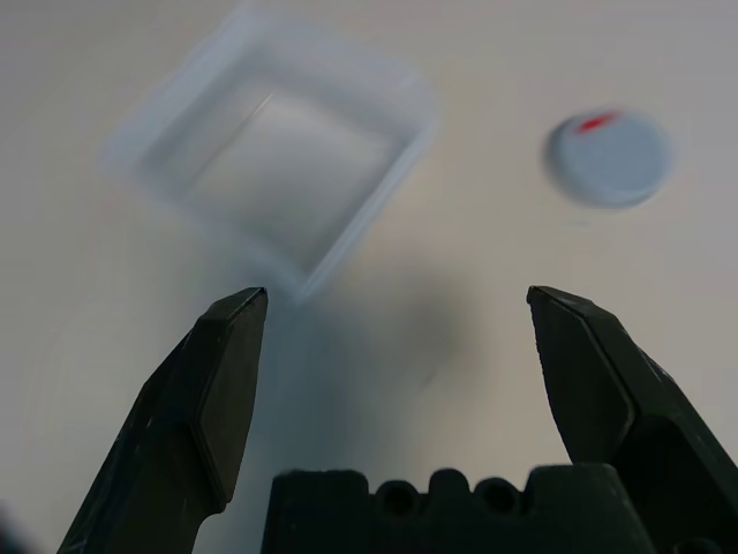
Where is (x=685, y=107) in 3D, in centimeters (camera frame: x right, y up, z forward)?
(16.1, 8.4, 22.2)

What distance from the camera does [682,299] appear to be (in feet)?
0.617

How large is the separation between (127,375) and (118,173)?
0.381 ft

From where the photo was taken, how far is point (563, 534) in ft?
0.182

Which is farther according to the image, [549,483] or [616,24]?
[616,24]

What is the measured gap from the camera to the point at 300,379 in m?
0.194

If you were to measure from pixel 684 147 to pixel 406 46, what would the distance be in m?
0.152

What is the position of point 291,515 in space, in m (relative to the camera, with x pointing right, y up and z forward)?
(-0.009, -0.031, 0.059)

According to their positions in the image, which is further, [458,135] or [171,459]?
[458,135]

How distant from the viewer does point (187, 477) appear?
77 millimetres

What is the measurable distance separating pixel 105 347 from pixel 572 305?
19.7 cm

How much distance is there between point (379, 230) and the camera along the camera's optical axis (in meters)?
0.216

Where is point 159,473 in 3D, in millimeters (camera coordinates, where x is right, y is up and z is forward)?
(-31, -30, 70)

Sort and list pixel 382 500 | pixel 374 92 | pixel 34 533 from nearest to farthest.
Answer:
pixel 382 500 → pixel 34 533 → pixel 374 92

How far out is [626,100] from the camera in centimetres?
22.8

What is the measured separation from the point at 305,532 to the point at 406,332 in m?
0.142

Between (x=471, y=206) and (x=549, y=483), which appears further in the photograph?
(x=471, y=206)

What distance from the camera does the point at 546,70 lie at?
24.2 cm

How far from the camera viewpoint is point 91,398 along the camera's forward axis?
197 mm

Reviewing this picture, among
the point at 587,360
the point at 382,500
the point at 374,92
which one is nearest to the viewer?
the point at 382,500

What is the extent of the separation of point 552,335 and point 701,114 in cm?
18.8

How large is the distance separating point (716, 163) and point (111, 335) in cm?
29.2

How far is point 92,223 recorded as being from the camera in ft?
0.779
